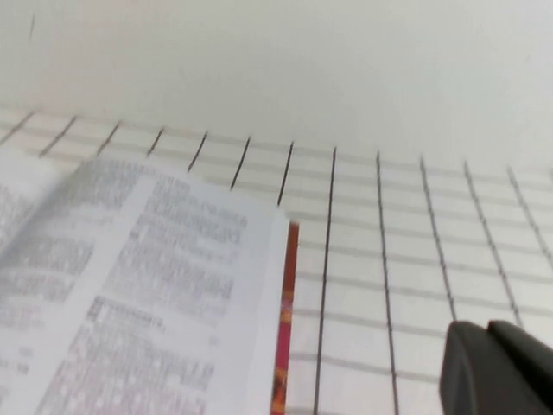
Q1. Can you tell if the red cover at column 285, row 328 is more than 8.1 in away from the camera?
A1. yep

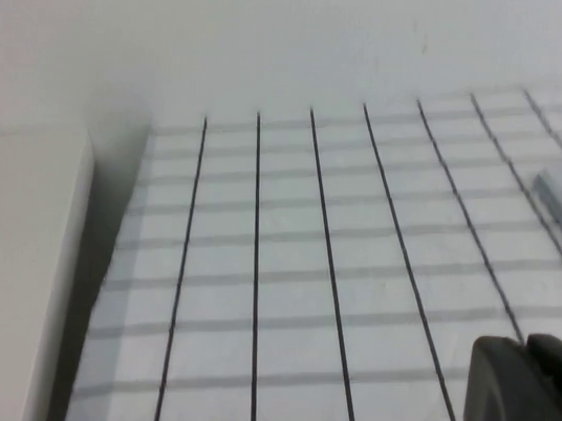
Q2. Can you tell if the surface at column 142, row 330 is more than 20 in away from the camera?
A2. nope

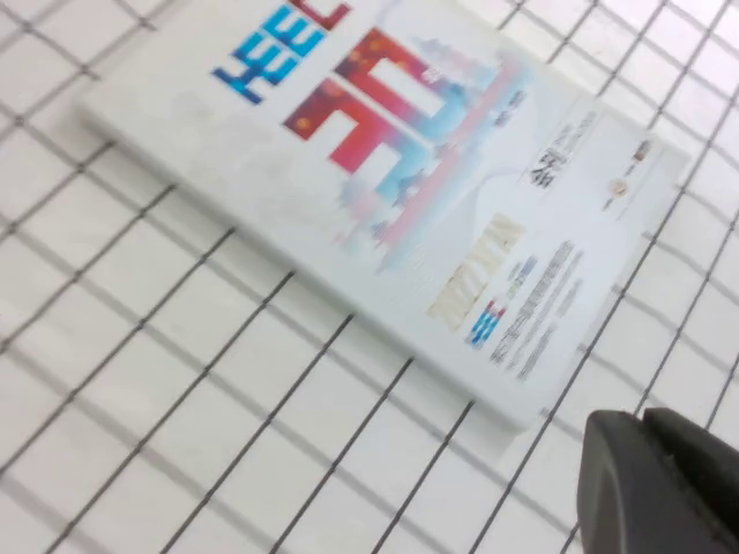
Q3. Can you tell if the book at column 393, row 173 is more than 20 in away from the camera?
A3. nope

